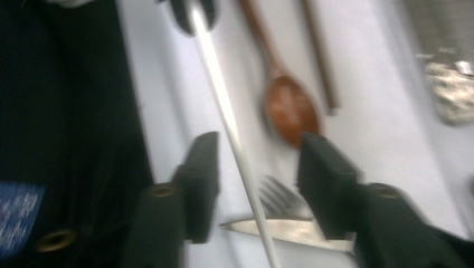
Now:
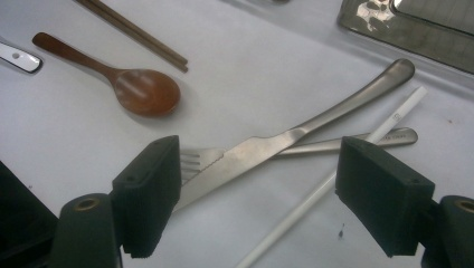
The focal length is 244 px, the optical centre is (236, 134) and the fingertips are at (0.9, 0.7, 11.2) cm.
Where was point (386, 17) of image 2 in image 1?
out of view
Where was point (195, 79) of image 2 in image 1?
[334, 129]
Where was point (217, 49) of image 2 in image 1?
[369, 117]
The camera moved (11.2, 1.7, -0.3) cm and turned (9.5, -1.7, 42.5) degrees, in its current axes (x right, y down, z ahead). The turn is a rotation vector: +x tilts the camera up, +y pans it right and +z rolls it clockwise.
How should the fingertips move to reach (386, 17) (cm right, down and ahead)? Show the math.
In image 1: out of view, so can't triangulate
Depth ~ 19.7 cm
Right of the camera ~ 12.2 cm
Down from the camera ~ -9.6 cm
From the fingertips = (right, down, depth) - fingertips = (12.2, -9.6, 19.7) - (0.9, 0.7, 11.2) = (11.3, -10.3, 8.5) cm
Is that point where the fingertips would close? no
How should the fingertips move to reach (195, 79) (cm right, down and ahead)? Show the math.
In image 1: (334, 129)
Lens distortion: small
Without the rotation = (334, 129) rotated by (-9.5, 1.7, -42.5) degrees = (326, 98)
Shift in x = 326 - 195 = 131 px
Pixels from centre = 326 - 236 = 90 px
Depth = (focal length * move right - pixels from centre * move ahead) / shift = (244 * 11.2 - 90 * (-0.3)) / 131 = (2732.8 - (-27)) / 131 = 2759.8 / 131 = 21.1 cm
Right of the camera = (x - centre x) * depth / focal length = (195 - 236) * 21.1 / 244 = -3.5 cm
Down from the camera = (y - centre y) * depth / focal length = (79 - 134) * 21.1 / 244 = -4.8 cm
From the fingertips = (right, down, depth) - fingertips = (-3.5, -4.8, 21.1) - (0.9, 0.7, 11.2) = (-4.4, -5.5, 9.9) cm
Is that point where the fingertips would close? no
